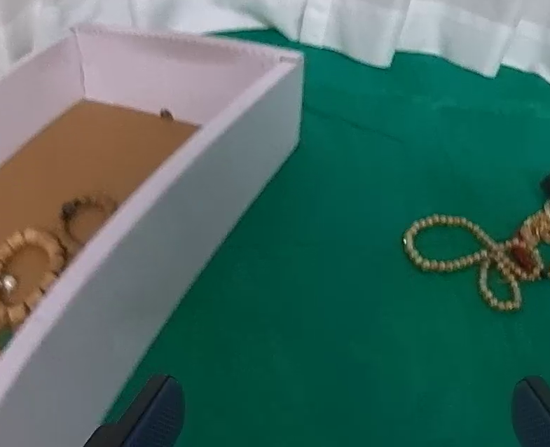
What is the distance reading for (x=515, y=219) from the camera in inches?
14.44

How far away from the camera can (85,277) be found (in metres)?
0.202

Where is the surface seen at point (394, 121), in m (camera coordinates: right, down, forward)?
(0.134, -0.119, 0.475)

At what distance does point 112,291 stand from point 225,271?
0.115 m

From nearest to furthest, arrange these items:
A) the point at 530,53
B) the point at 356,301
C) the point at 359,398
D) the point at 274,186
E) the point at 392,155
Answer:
the point at 359,398
the point at 356,301
the point at 274,186
the point at 392,155
the point at 530,53

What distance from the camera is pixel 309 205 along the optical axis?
14.88 inches

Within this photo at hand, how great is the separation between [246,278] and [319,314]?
62 mm

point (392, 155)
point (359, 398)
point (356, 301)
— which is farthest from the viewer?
point (392, 155)

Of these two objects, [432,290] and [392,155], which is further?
[392,155]

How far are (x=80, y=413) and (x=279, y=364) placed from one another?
13.3cm

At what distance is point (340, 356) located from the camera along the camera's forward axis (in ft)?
0.908

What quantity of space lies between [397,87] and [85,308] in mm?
469

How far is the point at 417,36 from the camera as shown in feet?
1.968

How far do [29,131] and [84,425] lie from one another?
0.373 meters

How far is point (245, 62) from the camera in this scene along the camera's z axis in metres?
0.386

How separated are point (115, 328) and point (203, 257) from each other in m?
0.102

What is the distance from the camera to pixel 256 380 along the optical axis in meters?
0.267

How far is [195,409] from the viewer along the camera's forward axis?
25.2cm

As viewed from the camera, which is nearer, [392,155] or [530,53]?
[392,155]

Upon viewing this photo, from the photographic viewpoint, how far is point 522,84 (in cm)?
57.0

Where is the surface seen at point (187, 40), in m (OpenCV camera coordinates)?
(-0.092, -0.181, 0.400)

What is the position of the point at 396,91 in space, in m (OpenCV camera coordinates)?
(0.152, -0.173, 0.526)

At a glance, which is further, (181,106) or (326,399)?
(181,106)
